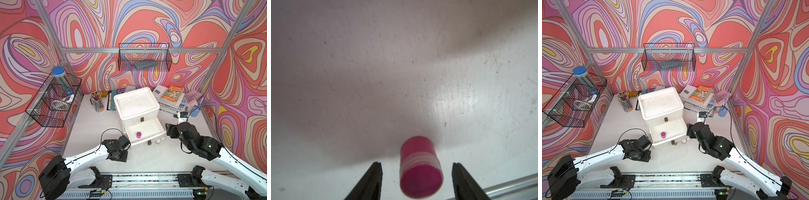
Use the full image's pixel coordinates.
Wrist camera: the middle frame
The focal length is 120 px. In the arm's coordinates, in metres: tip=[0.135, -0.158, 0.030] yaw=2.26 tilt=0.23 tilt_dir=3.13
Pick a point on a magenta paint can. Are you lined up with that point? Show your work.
Magenta paint can: at (420, 169)
Where the gripper would land: (420, 169)
Gap right in the image ≈ -0.002 m
Gap up in the image ≈ 0.009 m
Image right, in the arm's axes = (cos(yaw), sin(yaw)) = (cos(2.26), sin(2.26)) = (-0.636, 0.772)
Image up, in the arm's axes = (-sin(yaw), cos(yaw)) = (-0.772, -0.636)
Move = gap right * image right + gap up * image up = -0.002 * (-0.636, 0.772) + 0.009 * (-0.772, -0.636) = (-0.006, -0.007) m
New position = tip + move = (0.135, -0.158) + (-0.006, -0.007) = (0.129, -0.165) m
Distance to move = sqrt((-0.006)^2 + (-0.007)^2) = 0.009 m
Lined up (within 0.02 m)? 0.009 < 0.02, so yes
